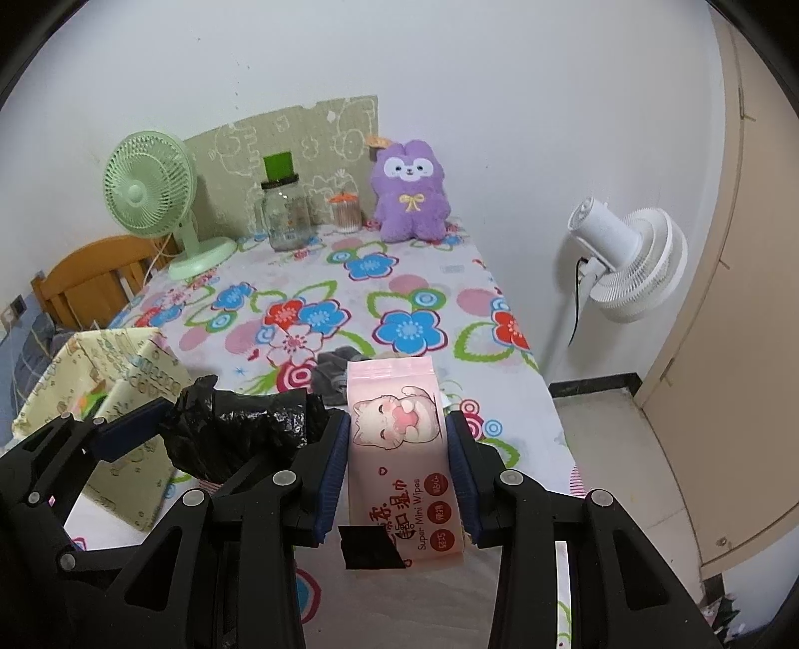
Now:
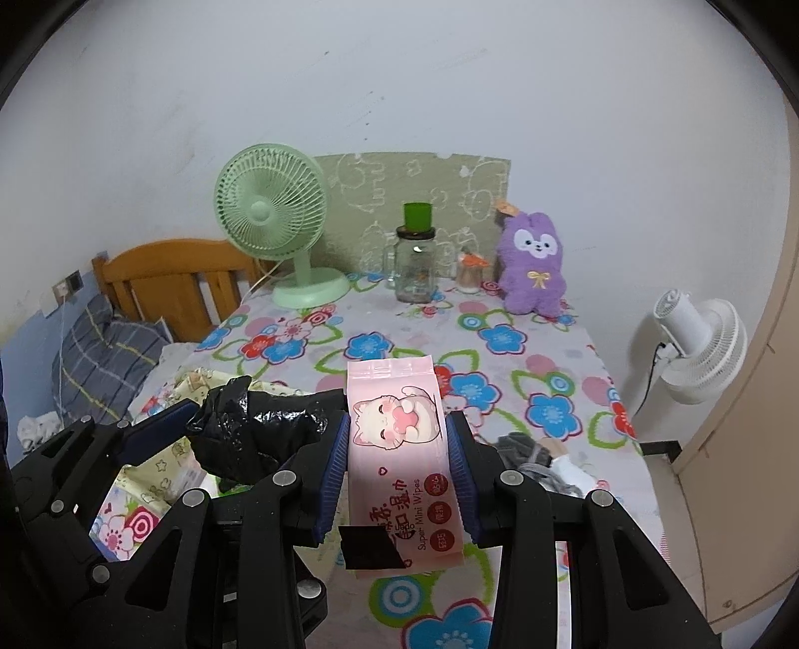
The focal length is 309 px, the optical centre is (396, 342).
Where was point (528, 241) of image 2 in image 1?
[398, 167]
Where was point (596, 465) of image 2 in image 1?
[461, 382]
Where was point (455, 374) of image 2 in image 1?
[306, 305]
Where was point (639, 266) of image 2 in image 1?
[546, 182]
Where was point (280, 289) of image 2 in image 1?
[173, 264]
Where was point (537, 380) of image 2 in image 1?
[398, 298]
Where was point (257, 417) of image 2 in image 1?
moved
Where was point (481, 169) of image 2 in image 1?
[348, 111]
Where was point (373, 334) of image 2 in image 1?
[240, 285]
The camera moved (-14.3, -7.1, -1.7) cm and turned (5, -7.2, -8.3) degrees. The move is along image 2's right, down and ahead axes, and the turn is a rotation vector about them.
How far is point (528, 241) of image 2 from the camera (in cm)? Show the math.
Match in image 1: (398, 167)
Lens distortion: too large to triangulate
Estimated depth ≈ 52.8 cm
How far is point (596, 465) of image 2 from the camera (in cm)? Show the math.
Match in image 1: (461, 382)
Lens distortion: too large to triangulate
Estimated depth ≈ 27.8 cm
